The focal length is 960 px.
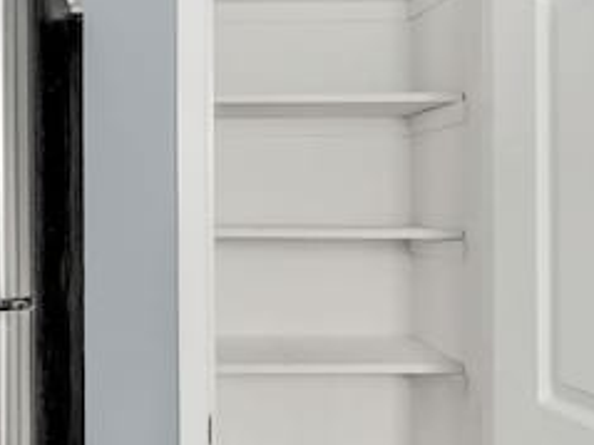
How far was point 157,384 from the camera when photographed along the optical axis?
1.64m

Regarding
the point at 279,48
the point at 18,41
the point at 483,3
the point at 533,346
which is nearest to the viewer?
the point at 18,41

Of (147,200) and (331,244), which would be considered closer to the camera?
(147,200)

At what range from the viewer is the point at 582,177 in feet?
4.41

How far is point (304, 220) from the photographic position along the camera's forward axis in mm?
2681

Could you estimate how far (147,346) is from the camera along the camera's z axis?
163 centimetres

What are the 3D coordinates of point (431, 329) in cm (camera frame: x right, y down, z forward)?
(33, 27, 256)

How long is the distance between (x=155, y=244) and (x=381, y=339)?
1182 mm

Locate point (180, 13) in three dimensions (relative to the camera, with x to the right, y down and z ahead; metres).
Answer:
(-0.20, -0.36, 1.65)

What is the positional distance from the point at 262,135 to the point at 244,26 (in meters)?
0.30

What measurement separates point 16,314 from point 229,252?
1.45 metres

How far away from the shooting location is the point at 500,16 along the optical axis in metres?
1.59

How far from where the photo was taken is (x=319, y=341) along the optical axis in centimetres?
264

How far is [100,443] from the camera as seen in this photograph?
1618 mm

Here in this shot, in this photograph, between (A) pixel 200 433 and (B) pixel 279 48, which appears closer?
(A) pixel 200 433

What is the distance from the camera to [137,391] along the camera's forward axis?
5.35 feet

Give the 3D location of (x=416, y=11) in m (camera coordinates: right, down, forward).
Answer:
(0.30, -0.56, 2.64)

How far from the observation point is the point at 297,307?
8.80 ft

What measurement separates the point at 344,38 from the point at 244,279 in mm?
711

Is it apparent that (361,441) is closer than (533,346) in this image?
No

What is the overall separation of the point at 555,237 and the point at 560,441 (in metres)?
0.28

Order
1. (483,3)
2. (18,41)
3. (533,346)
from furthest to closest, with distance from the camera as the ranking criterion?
(483,3) > (533,346) > (18,41)

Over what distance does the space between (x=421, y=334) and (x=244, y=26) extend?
0.95 meters
